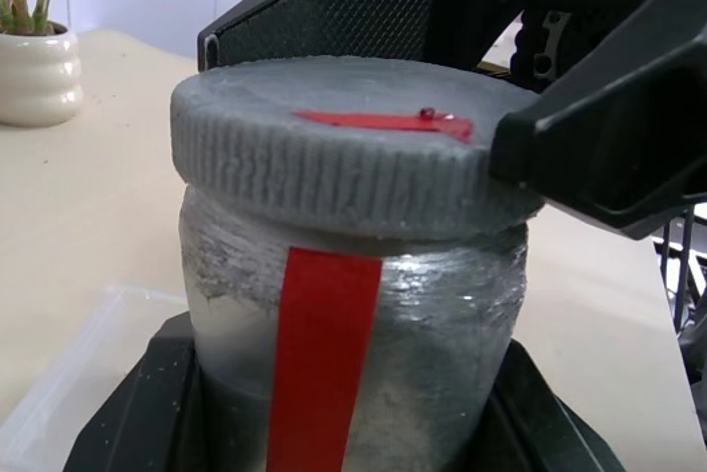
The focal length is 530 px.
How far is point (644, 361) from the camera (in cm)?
33.2
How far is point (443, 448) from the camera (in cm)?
6.6
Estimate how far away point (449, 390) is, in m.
0.061
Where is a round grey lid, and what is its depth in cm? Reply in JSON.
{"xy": [300, 191], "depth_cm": 5.3}
